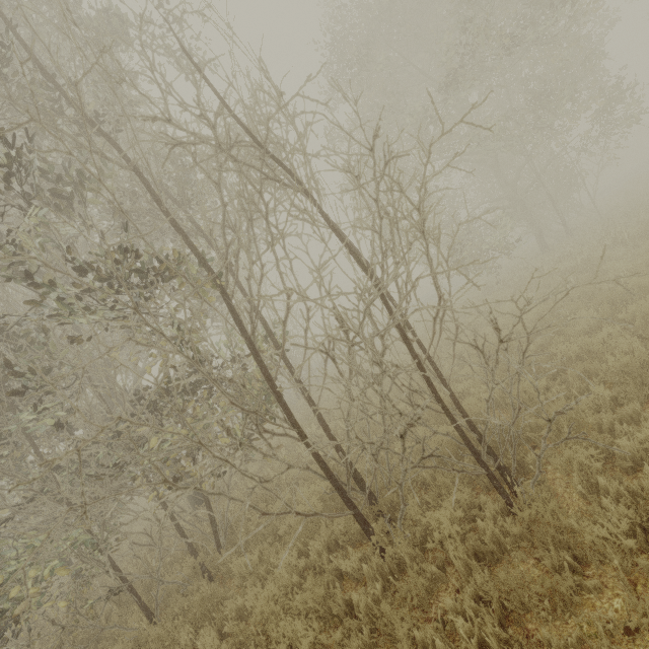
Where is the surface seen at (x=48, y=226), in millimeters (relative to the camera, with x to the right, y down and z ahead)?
(-4035, -1429, 4738)

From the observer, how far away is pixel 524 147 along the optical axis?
13734 millimetres

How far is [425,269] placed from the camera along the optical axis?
19906mm

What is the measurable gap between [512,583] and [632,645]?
84 cm

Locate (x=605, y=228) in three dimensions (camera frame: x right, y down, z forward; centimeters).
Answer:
(1090, -371, 1257)

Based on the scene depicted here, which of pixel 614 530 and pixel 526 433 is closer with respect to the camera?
pixel 614 530

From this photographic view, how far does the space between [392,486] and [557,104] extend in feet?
48.2

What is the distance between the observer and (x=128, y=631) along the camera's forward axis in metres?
5.57

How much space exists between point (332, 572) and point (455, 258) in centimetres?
1344

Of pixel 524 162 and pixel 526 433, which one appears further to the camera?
pixel 524 162

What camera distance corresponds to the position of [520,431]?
359 centimetres

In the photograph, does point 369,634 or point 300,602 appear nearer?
point 369,634

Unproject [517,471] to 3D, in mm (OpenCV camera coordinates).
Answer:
(2781, 2110, 4672)

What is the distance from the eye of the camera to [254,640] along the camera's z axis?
444cm

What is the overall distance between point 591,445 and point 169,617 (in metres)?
7.01

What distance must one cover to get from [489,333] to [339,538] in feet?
26.1

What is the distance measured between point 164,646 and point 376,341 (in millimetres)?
18297

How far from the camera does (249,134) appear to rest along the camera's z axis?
435 centimetres

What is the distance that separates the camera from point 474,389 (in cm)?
737

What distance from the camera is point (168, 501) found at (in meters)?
6.95

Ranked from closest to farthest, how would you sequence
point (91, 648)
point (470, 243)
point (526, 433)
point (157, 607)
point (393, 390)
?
point (526, 433), point (157, 607), point (91, 648), point (393, 390), point (470, 243)

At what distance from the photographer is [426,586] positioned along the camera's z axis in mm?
3887

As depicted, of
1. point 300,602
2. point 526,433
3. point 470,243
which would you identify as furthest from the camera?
point 470,243
